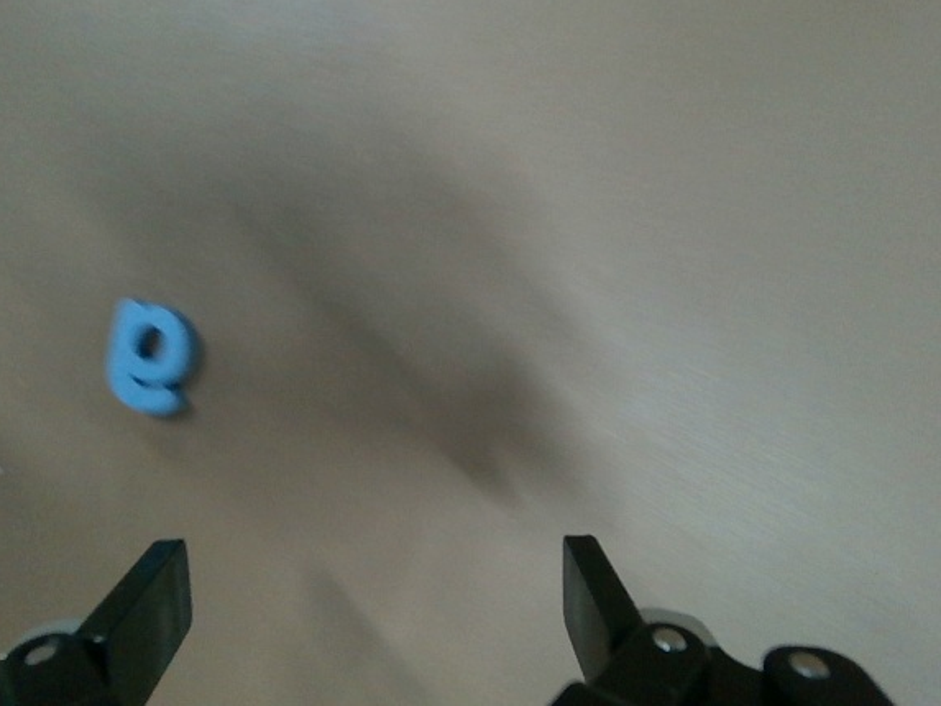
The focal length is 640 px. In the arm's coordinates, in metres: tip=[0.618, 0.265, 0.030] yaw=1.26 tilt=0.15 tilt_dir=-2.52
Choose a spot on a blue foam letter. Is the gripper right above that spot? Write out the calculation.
Blue foam letter: at (150, 357)
Spot straight below the gripper: (395, 504)
Error right in the image ≈ -0.077 m
Error up in the image ≈ 0.047 m
Image right, in the arm's axes = (cos(yaw), sin(yaw)) = (cos(1.26), sin(1.26)) = (0.306, 0.952)
Image up, in the arm's axes = (-sin(yaw), cos(yaw)) = (-0.952, 0.306)
Move = error right × image right + error up × image up = -0.077 × (0.306, 0.952) + 0.047 × (-0.952, 0.306) = (-0.068, -0.059) m
New position = tip + move = (0.618, 0.265) + (-0.068, -0.059) = (0.550, 0.206) m
Length of the move = √((-0.068)² + (-0.059)²) = 0.090 m
Lined up (within 0.02 m)? 0.090 ≥ 0.02, so no
